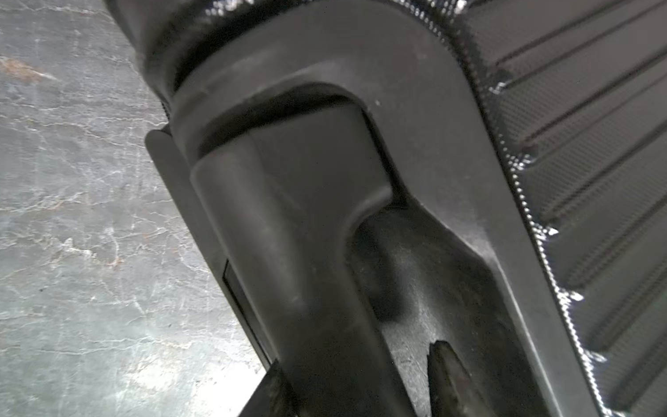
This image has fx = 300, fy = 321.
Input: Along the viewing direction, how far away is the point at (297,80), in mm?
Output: 63 millimetres.
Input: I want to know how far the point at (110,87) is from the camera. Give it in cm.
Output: 24.8 centimetres or so.
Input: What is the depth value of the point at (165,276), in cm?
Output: It's 25.2 centimetres away.
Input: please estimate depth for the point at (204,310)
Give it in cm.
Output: The depth is 25.8 centimetres.
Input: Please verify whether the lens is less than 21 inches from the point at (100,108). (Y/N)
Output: Y
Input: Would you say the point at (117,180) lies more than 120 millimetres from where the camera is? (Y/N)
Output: Y
